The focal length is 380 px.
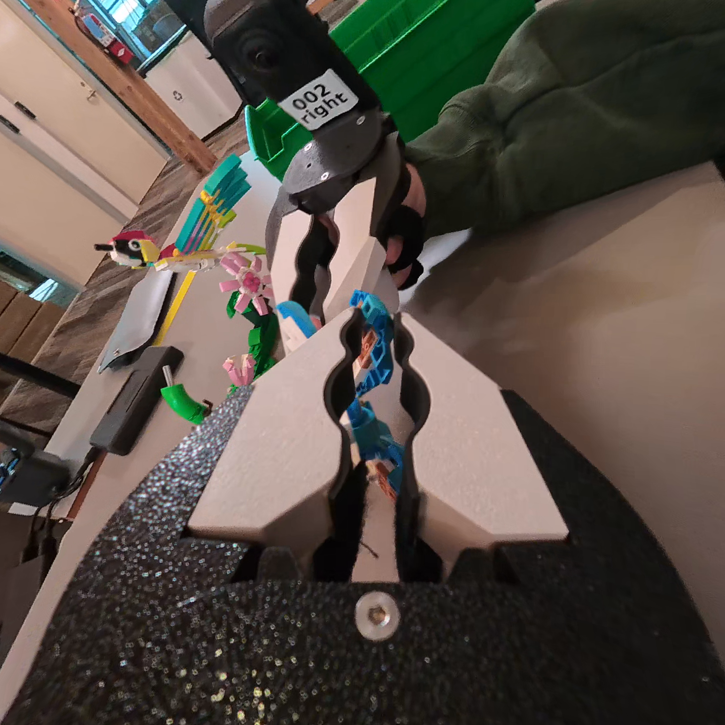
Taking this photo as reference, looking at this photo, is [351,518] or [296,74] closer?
[296,74]

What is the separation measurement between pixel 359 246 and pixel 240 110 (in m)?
4.850

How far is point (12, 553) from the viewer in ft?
1.459

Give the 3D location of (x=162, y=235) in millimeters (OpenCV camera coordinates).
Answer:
(-1702, -1103, 3274)

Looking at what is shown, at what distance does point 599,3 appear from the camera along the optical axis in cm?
21.1

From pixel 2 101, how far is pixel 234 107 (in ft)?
6.337

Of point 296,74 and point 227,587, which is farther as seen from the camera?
point 296,74

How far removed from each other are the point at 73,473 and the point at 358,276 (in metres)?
0.469

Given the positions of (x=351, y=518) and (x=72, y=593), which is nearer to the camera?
(x=72, y=593)

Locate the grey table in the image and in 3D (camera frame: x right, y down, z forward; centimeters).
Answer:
(605, 389), at (13.0, 1.4, 19.7)

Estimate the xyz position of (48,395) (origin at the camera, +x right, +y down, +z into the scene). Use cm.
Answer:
(-218.4, 21.7, 272.8)

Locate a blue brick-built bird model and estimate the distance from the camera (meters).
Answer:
(381, 334), 0.141 meters

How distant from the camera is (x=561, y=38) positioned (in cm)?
22.4

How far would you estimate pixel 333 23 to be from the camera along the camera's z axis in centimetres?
335.7

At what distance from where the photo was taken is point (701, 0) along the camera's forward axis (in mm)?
189

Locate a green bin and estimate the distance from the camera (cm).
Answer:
[411, 49], 33.5 cm

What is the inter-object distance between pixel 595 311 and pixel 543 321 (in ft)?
0.096

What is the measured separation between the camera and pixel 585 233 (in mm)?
250

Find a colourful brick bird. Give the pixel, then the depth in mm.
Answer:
(142, 249), 285 mm

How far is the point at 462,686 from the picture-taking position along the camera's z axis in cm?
4.5

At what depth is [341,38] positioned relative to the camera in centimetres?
47.8
